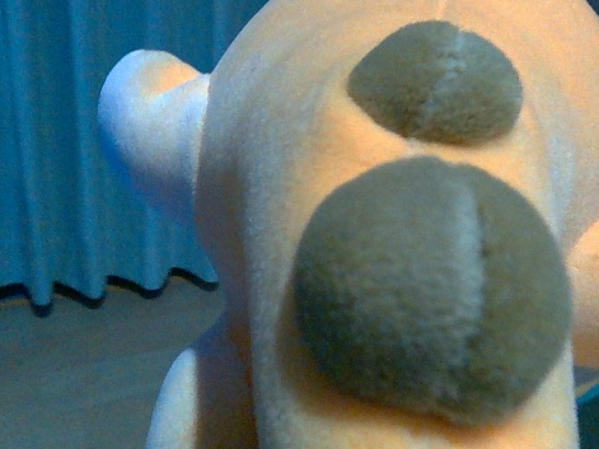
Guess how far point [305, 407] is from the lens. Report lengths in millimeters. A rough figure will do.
62
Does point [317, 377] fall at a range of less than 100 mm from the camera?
yep
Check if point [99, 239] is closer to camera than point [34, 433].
nope
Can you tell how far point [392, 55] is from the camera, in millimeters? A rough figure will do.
65
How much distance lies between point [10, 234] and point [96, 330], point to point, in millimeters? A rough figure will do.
262
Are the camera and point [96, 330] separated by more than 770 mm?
yep
